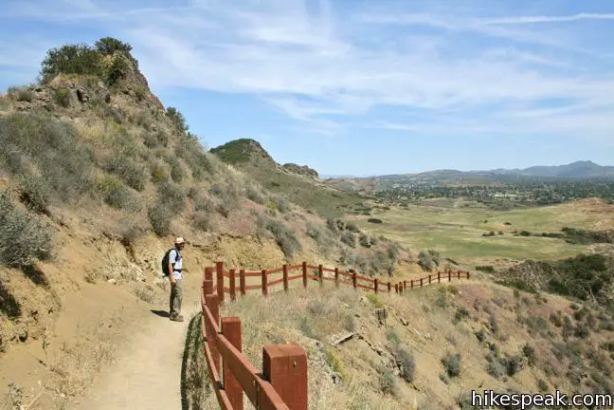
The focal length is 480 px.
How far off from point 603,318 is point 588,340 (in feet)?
17.6

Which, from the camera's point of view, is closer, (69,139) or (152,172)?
(69,139)

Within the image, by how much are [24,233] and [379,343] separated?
39.0 ft

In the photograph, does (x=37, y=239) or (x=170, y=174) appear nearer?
(x=37, y=239)

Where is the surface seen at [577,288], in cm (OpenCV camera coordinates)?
(2920, 905, 5166)

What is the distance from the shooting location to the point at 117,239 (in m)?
15.8

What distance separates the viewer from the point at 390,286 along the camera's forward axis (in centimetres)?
2478

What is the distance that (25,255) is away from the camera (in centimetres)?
910

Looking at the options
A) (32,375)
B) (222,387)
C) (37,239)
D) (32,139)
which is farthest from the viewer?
(32,139)

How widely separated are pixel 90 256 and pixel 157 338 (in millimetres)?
4022

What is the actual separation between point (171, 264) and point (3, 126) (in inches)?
326

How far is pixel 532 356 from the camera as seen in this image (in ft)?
86.6

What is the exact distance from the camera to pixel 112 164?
65.4 ft

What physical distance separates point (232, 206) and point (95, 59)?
1348cm

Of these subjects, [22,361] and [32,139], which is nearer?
[22,361]

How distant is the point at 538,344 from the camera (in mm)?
29031

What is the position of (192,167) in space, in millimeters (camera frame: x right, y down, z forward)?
(-6360, -2085, 26656)

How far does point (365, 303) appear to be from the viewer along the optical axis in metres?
19.8

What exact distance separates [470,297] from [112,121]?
81.7ft

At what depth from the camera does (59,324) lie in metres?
9.16

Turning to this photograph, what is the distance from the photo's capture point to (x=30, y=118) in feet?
59.6

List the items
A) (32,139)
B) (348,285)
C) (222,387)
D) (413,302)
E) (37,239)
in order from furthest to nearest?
1. (413,302)
2. (348,285)
3. (32,139)
4. (37,239)
5. (222,387)

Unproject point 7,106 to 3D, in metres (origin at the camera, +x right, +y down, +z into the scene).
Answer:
(-12.79, -4.18, 20.41)
